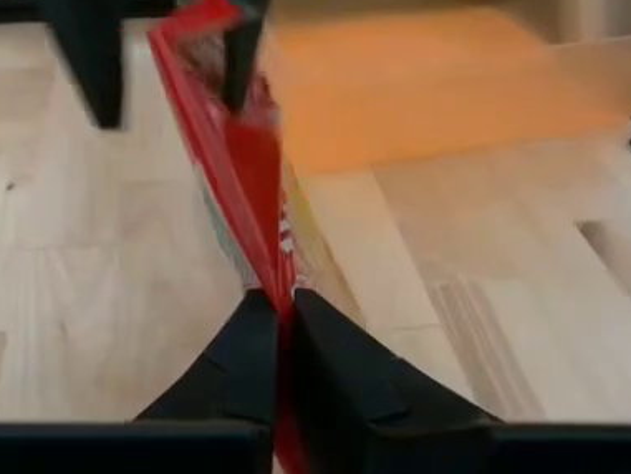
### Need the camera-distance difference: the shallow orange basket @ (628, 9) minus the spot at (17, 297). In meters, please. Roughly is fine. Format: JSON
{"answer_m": 0.14}

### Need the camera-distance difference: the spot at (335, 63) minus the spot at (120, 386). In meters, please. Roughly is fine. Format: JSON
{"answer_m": 0.19}

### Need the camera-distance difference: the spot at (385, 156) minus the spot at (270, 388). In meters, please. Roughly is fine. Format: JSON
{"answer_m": 0.25}

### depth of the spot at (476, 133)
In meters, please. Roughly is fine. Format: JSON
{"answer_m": 0.32}

